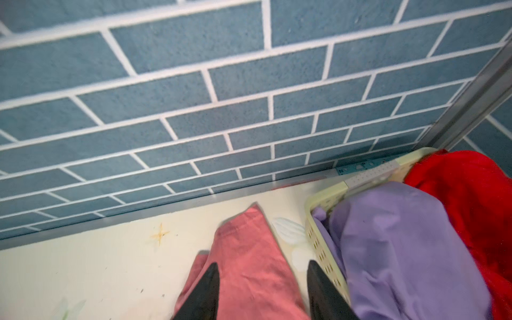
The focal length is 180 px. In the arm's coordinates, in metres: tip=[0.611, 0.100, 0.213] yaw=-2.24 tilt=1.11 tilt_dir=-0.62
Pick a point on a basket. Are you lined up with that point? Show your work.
Basket: pixel (392, 171)
Spot straight below the gripper: (273, 292)
Error right in the image: about 0.171 m
Error up in the image: about 0.120 m
Image right, in the arm's axes = (cos(yaw), sin(yaw)) = (cos(-2.24), sin(-2.24)) = (-0.620, -0.784)
Image up, in the arm's axes = (-sin(yaw), cos(yaw)) = (0.784, -0.620)
Move = error right * image right + error up * image up = 0.171 * (-0.620, -0.784) + 0.120 * (0.784, -0.620) = (-0.012, -0.208) m
Target = tip + move = (0.611, 0.100) + (-0.012, -0.208) = (0.599, -0.108) m
Distance to move = sqrt((-0.012)^2 + (-0.208)^2) = 0.208 m
Lined up (within 0.02 m)? 0.208 >= 0.02, so no
